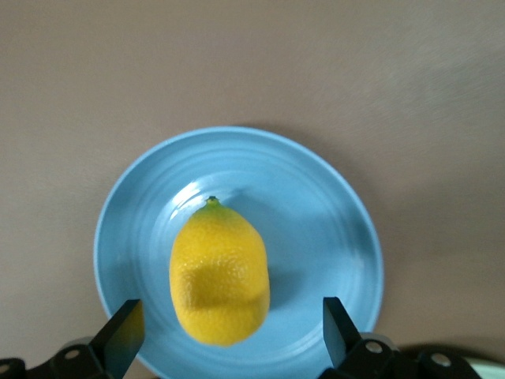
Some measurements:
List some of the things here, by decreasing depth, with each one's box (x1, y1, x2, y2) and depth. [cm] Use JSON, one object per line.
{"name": "blue plate", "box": [95, 126, 383, 379], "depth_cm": 20.6}
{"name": "yellow lemon", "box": [170, 197, 270, 346], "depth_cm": 16.4}

